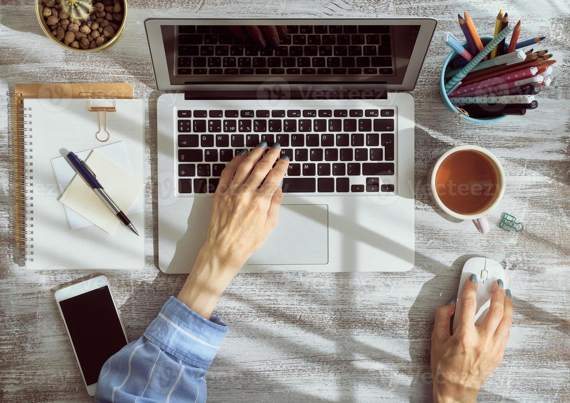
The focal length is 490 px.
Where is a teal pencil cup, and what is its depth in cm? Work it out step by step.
Position in the image: (445, 96)
Edge pixels: (461, 43), (467, 119)
Size in the image = sqrt((467 - 461)^2 + (119 - 43)^2) = 76 px
Actual size: about 9.0 cm
Depth = focal length * actual size / size in the image = 490 * 9.0 / 76 = 58.0 cm
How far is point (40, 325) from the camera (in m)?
0.62
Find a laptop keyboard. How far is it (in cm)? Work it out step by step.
Position in the image: (301, 138)
Edge pixels: (178, 143), (395, 150)
Size in the image = sqrt((395 - 178)^2 + (150 - 143)^2) = 217 px
Actual size: about 26.8 cm
Depth = focal length * actual size / size in the image = 490 * 26.8 / 217 = 60.5 cm
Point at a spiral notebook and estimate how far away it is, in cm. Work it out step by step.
Position in the image: (40, 181)
Edge pixels: (68, 85), (71, 268)
Size in the image = sqrt((71 - 68)^2 + (268 - 85)^2) = 183 px
Actual size: about 23.0 cm
Depth = focal length * actual size / size in the image = 490 * 23.0 / 183 = 61.6 cm
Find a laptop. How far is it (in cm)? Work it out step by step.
Position in the image: (311, 127)
Edge pixels: (156, 79), (411, 184)
Size in the image = sqrt((411 - 156)^2 + (184 - 79)^2) = 276 px
Actual size: about 34.1 cm
Depth = focal length * actual size / size in the image = 490 * 34.1 / 276 = 60.5 cm
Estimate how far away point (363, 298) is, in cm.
63.4
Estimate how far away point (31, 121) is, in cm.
61.6
